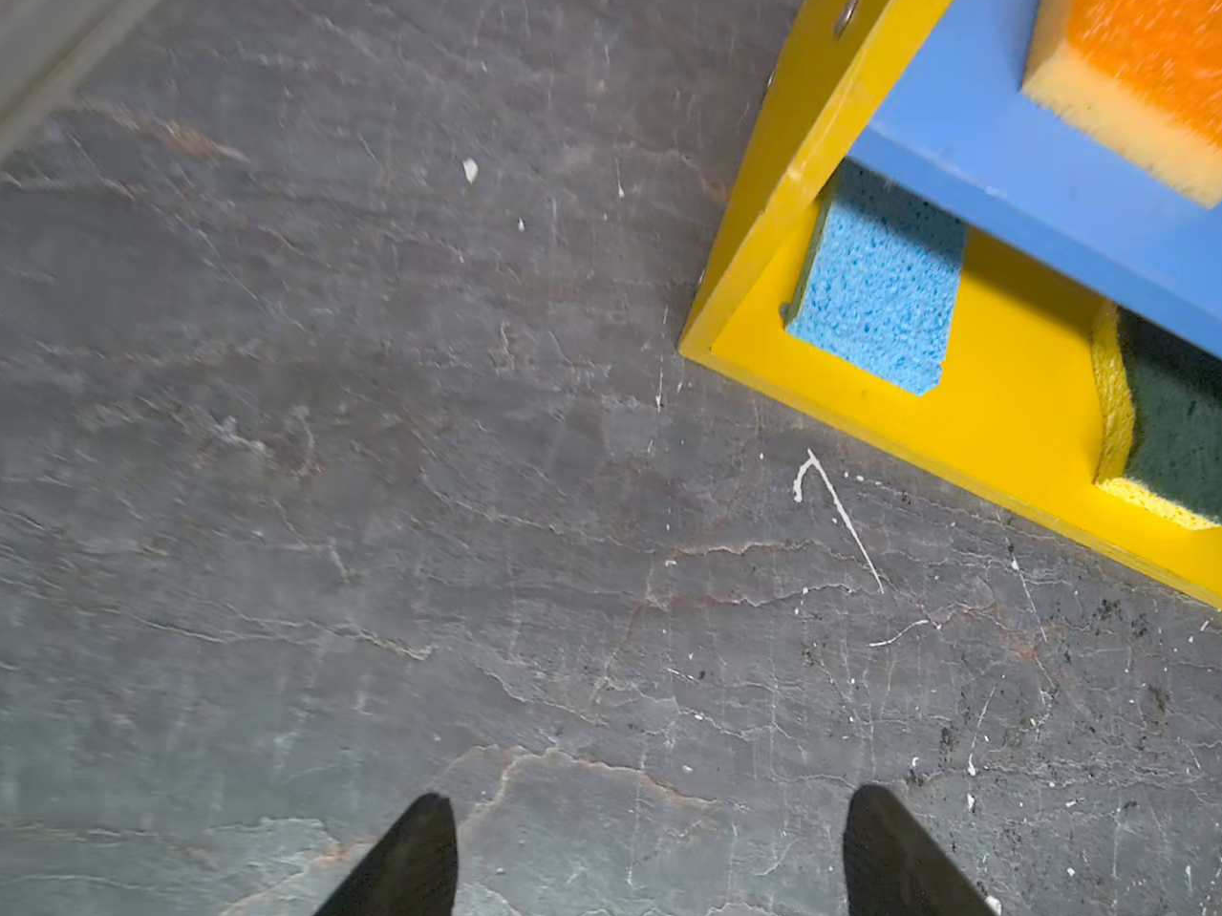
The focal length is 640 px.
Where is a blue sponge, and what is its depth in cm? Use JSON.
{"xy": [881, 282], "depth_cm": 30.7}
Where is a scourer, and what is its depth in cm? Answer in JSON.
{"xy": [1155, 63], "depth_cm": 17.4}
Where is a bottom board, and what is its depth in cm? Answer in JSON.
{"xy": [1002, 430], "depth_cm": 32.0}
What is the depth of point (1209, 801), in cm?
30.9
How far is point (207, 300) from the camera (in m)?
0.26
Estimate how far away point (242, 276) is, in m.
0.26
